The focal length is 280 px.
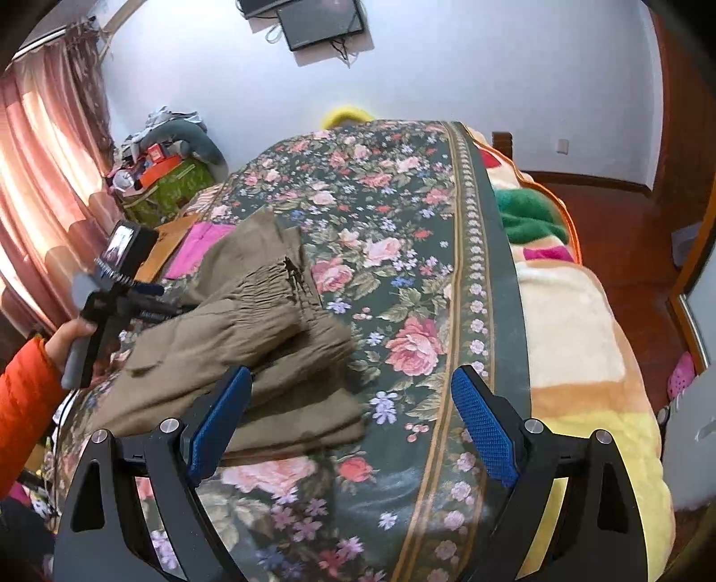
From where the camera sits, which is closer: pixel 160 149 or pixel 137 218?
pixel 160 149

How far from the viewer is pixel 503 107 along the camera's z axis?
3.423 ft

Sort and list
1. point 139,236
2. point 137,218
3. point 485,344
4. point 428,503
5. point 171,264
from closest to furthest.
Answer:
point 428,503 < point 485,344 < point 139,236 < point 171,264 < point 137,218

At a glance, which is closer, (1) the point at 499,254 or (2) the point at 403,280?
(1) the point at 499,254

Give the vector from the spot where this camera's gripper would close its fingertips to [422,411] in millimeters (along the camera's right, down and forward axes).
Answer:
(47, 40, 42)

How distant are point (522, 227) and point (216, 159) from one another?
5.987 ft

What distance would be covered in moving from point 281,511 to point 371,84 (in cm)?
158.3

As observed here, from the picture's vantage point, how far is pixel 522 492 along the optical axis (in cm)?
4.4

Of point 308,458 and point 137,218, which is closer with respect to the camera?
point 308,458

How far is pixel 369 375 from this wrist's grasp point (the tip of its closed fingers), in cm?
8.9

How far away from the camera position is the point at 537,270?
0.678ft

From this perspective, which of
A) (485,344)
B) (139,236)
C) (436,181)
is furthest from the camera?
(436,181)

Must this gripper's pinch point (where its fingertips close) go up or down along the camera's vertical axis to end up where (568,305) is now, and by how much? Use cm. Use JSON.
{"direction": "up", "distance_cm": 3.0}

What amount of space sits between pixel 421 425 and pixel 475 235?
0.22 meters

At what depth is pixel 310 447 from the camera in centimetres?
15.8

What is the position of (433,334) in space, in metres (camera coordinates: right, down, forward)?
(0.068, 0.030, 0.218)

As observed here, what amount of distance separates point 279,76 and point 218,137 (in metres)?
0.59

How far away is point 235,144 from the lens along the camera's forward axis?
146.8cm

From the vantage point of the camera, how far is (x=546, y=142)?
110.7 cm

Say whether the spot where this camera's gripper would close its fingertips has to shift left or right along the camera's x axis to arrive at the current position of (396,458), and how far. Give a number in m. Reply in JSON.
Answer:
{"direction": "right", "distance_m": 0.027}

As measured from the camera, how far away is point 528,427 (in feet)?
0.22

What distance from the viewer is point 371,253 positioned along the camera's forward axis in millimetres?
354

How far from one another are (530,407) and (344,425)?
12.3 cm

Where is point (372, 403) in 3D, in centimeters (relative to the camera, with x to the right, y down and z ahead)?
(1.6, 7.6, 18.9)

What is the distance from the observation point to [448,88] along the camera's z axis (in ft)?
3.44

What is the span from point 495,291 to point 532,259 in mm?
78

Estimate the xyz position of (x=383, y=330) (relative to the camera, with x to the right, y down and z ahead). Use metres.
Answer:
(0.029, 0.030, 0.248)
